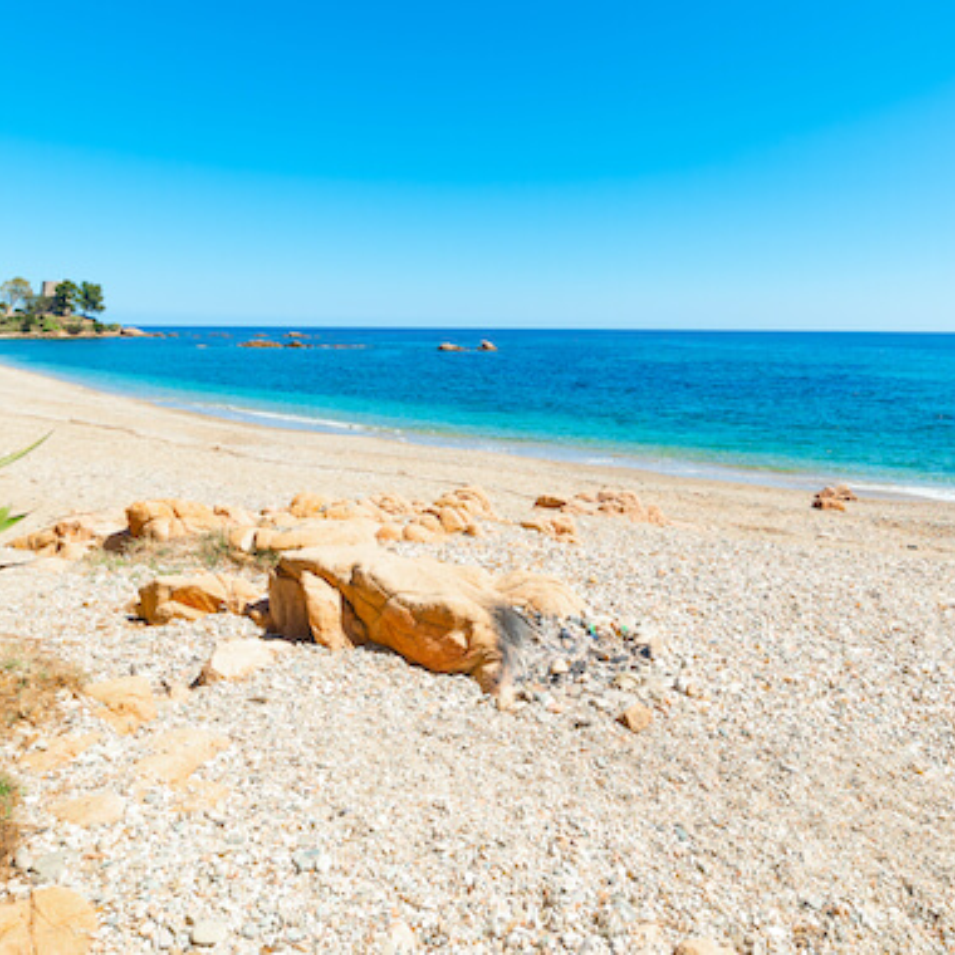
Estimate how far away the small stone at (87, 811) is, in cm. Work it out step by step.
Opposite edges: (53, 814), (126, 803)
True span ≈ 38.2 cm
Span in the image = sqrt((126 - 53)^2 + (814 - 803)^2) = 74 px
Focal length ≈ 760 px
Distance from the camera = focal length * true span / span in the image = 760 * 38.2 / 74 = 392.3 cm
